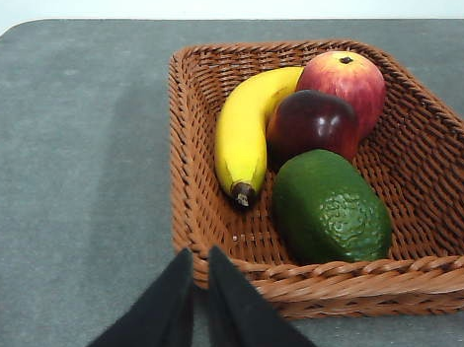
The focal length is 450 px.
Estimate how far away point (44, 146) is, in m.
0.392
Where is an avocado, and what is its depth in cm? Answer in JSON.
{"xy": [332, 206], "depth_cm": 23.3}
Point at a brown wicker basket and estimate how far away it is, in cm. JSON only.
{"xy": [430, 272], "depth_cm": 19.2}
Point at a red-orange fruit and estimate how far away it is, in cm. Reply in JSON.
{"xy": [344, 79], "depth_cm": 33.4}
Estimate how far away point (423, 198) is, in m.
0.301
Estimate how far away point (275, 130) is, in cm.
31.5
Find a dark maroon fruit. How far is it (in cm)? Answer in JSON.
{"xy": [312, 122], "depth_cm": 29.7}
